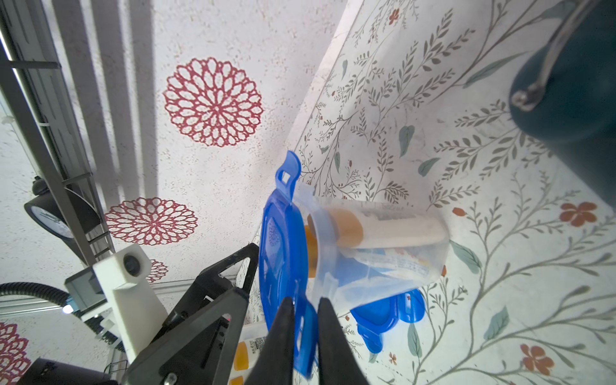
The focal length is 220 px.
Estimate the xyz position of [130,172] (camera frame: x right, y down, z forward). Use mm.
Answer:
(-369, -31, 452)

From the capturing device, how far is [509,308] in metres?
0.15

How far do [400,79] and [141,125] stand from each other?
0.43 m

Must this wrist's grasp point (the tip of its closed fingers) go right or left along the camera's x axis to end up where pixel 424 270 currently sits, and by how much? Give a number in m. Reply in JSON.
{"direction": "right", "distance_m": 0.100}

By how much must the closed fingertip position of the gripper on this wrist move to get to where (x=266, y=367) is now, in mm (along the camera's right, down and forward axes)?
(-12, -4, -35)

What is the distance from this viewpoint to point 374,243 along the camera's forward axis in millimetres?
148

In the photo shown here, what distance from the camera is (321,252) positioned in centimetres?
11.7

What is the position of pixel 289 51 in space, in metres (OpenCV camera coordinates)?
(-0.028, -0.223, 0.376)

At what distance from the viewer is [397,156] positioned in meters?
0.24

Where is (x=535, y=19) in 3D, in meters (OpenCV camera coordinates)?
(0.161, -0.110, 0.150)

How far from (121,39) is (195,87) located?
10.4cm

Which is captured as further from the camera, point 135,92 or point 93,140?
point 93,140

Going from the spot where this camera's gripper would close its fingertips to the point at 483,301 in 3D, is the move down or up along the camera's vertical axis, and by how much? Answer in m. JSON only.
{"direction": "down", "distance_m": 0.031}

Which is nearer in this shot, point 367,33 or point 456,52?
point 456,52

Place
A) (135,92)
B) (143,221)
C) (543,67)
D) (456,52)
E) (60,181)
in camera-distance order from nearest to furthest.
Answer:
(543,67), (456,52), (60,181), (135,92), (143,221)

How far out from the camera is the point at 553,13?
142 mm

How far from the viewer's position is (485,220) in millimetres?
168

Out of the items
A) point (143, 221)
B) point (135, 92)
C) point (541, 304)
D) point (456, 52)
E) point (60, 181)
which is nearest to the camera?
point (541, 304)

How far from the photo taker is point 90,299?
0.587 feet

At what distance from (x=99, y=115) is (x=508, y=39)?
0.54 metres

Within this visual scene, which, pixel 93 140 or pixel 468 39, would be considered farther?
pixel 93 140

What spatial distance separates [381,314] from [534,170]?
187mm

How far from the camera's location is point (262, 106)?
0.43 meters

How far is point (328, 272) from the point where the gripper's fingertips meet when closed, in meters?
0.03

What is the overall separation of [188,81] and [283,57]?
0.17 meters

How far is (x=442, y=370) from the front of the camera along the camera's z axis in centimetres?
18.9

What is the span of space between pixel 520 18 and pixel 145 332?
0.37 meters
